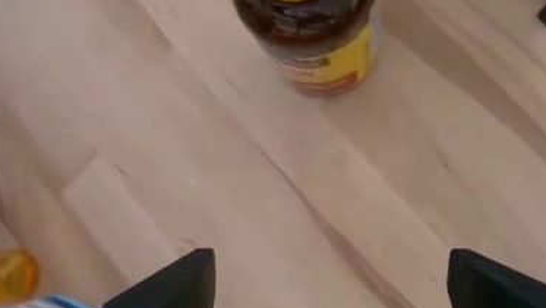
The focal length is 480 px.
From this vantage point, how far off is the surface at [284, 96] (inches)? 12.9 inches.
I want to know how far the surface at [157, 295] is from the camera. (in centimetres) 7.9 centimetres.
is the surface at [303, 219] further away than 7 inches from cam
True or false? True.
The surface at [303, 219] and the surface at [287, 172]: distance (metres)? 0.033 metres.
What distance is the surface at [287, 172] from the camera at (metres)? 0.321 metres.
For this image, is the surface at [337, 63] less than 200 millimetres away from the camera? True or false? False.
